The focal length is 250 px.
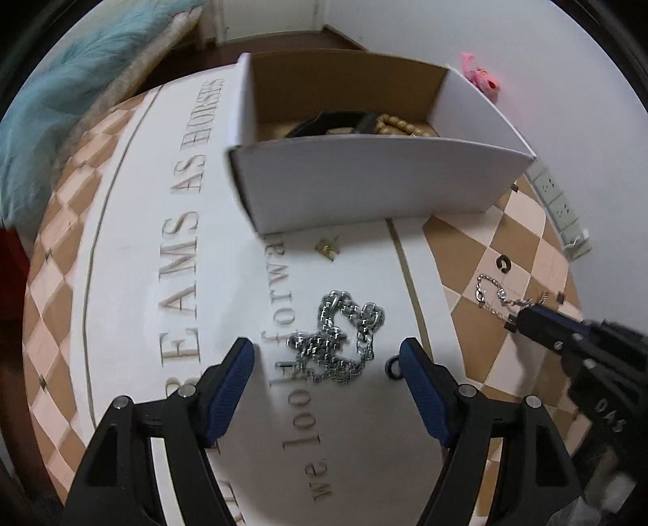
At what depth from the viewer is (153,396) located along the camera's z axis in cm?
10.5

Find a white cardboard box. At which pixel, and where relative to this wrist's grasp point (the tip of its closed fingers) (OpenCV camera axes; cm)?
(365,178), offset (2.0, -8.1, -1.7)

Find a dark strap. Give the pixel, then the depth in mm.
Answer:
(328, 124), 170 mm

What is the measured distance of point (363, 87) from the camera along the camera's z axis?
16.4 cm

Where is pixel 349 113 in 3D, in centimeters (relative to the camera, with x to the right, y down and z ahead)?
(1.9, -12.6, 16.4)

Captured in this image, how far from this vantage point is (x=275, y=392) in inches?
4.54

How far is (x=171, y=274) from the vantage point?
5.19 inches

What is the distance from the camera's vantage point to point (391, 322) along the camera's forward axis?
133 mm

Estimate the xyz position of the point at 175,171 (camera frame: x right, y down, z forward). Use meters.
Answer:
(-0.120, -0.082, 0.160)

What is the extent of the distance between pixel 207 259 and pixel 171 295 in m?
0.03

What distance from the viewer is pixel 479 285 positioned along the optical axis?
14.6cm

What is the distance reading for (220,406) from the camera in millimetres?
72

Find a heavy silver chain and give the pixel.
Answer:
[338,342]

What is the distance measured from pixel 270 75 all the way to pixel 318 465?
25.6 cm

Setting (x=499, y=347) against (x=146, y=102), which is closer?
(x=499, y=347)

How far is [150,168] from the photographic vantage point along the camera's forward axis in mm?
161

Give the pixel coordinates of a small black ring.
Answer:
(393, 368)

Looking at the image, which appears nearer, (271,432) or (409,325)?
(271,432)

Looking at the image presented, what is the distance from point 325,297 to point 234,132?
0.308ft

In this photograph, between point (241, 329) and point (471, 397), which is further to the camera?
point (241, 329)

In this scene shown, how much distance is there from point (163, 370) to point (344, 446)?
0.354ft
